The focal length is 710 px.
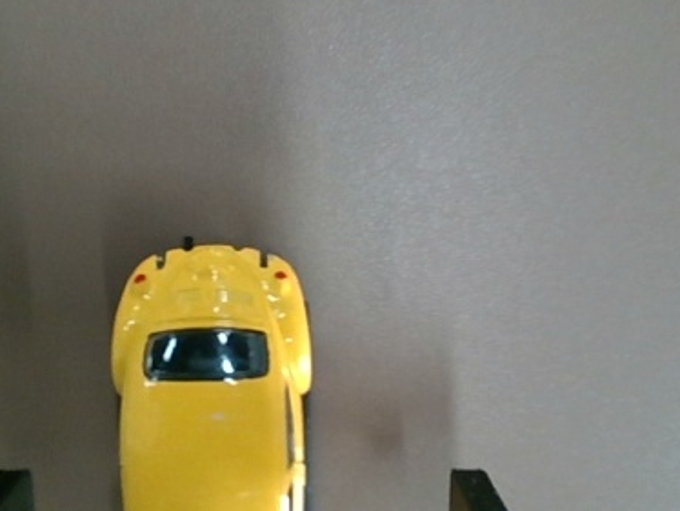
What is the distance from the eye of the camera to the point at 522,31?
17.9 cm

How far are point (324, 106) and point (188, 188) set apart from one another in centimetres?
4.0

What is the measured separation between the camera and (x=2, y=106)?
165mm

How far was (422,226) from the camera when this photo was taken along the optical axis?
0.597ft

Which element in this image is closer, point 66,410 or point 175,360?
point 175,360

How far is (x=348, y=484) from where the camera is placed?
18.8 cm

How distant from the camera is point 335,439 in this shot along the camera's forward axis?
7.32 inches

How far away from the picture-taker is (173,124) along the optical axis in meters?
0.171

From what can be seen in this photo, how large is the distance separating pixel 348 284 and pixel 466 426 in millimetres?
49

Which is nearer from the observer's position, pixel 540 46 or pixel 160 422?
pixel 160 422

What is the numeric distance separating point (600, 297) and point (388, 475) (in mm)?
72

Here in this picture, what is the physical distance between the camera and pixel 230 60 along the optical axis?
171mm

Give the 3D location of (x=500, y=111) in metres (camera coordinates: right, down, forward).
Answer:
(0.041, -0.037, 0.181)

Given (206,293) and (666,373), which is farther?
(666,373)

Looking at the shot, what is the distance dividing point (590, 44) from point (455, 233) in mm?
59

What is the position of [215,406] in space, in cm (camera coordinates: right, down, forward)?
(-2.6, 3.1, 14.4)

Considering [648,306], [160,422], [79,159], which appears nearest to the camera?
[160,422]

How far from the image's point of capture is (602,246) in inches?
7.41

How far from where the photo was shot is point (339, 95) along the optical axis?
0.175 metres

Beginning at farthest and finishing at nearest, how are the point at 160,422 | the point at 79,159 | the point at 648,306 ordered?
the point at 648,306 → the point at 79,159 → the point at 160,422

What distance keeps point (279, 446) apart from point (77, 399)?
6.1cm

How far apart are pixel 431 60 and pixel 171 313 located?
9.0cm

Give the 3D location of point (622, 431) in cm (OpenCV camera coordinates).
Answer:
(7.5, 4.7, 19.5)
